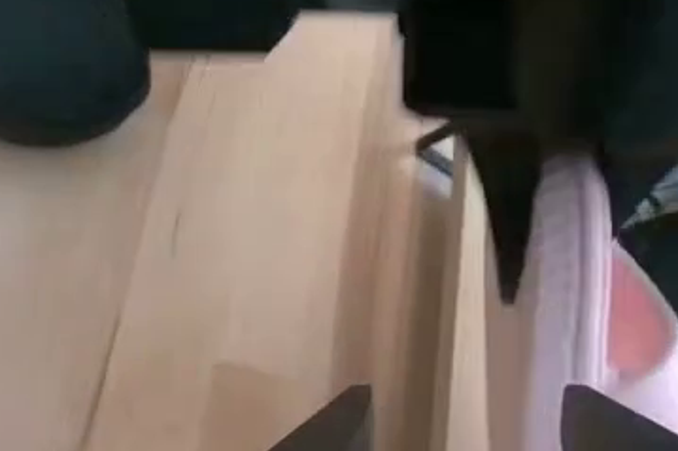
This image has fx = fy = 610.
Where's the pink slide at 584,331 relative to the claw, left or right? Right
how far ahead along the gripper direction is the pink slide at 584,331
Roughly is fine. Approx. 3 cm
